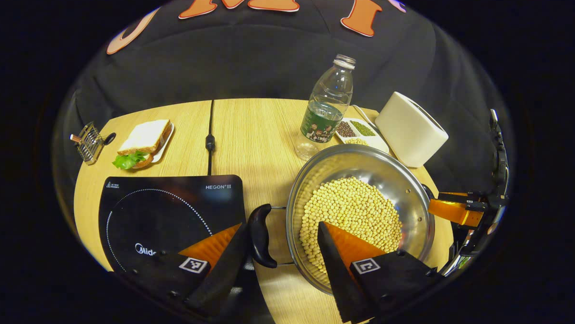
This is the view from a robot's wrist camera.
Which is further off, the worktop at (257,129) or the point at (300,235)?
The worktop at (257,129)
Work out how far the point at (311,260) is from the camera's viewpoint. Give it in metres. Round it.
0.17 m
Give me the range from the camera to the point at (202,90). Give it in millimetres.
394 mm
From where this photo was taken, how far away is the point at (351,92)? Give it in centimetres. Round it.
20 cm
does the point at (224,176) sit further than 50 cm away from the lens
No
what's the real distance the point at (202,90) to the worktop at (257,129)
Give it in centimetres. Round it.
27 cm
